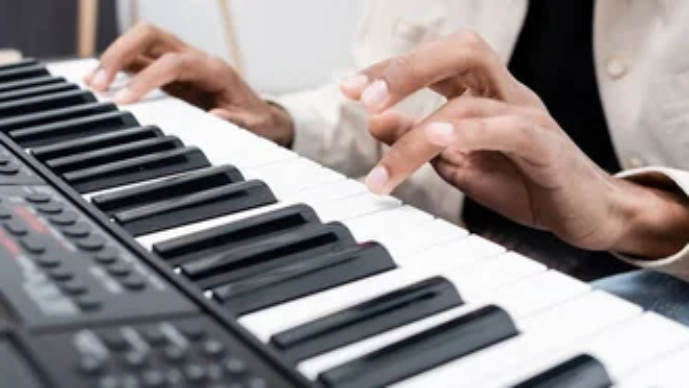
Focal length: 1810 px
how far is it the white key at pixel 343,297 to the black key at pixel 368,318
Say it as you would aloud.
Thirty millimetres
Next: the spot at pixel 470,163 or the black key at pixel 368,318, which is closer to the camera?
The black key at pixel 368,318
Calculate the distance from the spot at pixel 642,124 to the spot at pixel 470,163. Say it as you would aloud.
Two hundred sixty-five millimetres
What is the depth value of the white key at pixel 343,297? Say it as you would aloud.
Eight hundred sixty-seven millimetres
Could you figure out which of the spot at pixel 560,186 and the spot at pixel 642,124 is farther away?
The spot at pixel 642,124
